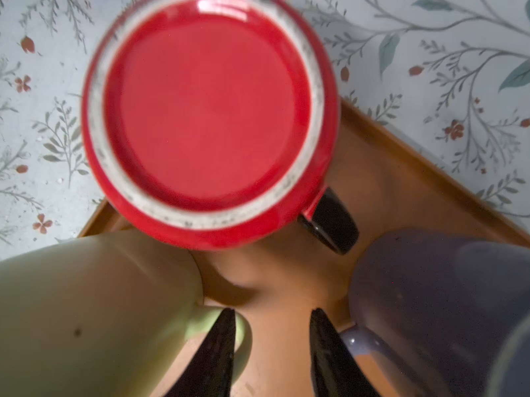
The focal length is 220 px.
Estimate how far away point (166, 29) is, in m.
0.07
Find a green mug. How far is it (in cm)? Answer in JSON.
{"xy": [76, 320], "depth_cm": 6.8}
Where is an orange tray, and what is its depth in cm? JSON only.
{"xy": [281, 276], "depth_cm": 14.8}
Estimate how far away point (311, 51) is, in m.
0.07
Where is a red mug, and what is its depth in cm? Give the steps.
Pixel: (210, 104)
Edge pixels: (82, 126), (338, 126)
Span in pixels = 338 - 82 = 256 px
True span ≈ 7.7 cm
Depth = focal length × true span / span in pixels = 220 × 7.7 / 256 = 6.6 cm
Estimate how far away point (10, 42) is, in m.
0.16
